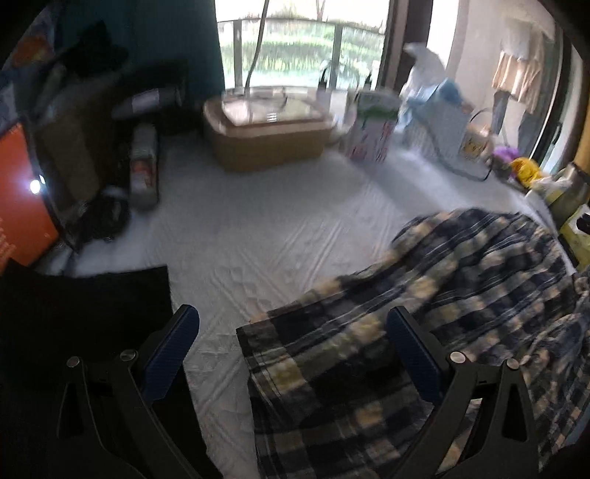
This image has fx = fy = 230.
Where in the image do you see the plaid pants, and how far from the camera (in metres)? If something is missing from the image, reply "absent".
(x=467, y=301), 0.15 m
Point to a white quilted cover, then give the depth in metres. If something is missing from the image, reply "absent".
(x=257, y=240), 0.19 m
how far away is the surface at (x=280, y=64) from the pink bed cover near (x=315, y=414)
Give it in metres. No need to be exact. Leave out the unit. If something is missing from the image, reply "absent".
absent
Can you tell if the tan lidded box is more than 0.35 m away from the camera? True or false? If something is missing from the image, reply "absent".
false
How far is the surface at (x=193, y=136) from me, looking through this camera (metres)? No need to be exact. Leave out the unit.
0.31
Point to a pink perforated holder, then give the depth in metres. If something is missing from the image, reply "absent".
absent
